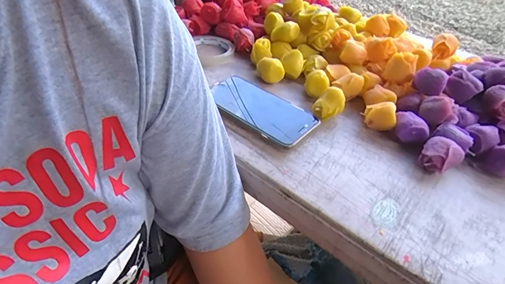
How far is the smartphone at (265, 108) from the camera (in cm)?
42.6
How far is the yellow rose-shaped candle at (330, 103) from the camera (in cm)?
42.2
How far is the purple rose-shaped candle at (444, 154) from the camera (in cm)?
36.6
